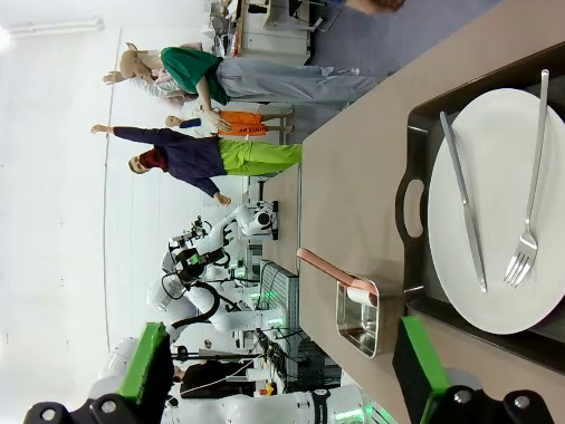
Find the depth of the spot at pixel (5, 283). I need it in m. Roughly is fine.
3.97
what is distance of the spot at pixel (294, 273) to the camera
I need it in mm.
2209
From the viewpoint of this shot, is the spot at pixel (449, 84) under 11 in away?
no
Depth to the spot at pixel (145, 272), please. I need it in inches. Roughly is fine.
178
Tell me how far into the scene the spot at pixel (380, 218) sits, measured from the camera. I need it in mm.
719
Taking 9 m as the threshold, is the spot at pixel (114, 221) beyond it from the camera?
no
